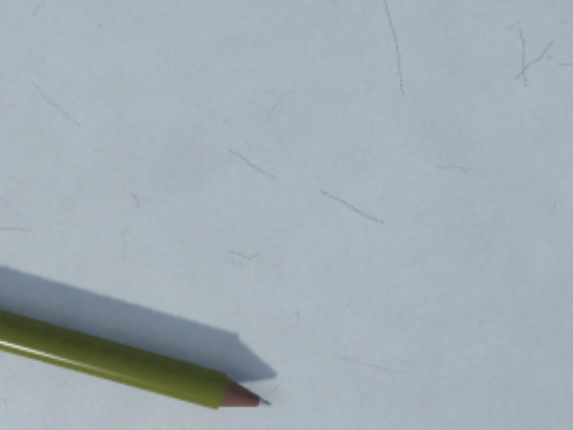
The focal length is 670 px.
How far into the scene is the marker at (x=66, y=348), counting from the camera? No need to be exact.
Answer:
188 millimeters.
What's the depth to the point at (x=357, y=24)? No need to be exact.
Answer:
209 millimeters.
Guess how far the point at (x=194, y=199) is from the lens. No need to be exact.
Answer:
204 millimeters.
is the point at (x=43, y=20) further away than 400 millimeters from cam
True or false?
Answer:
False.
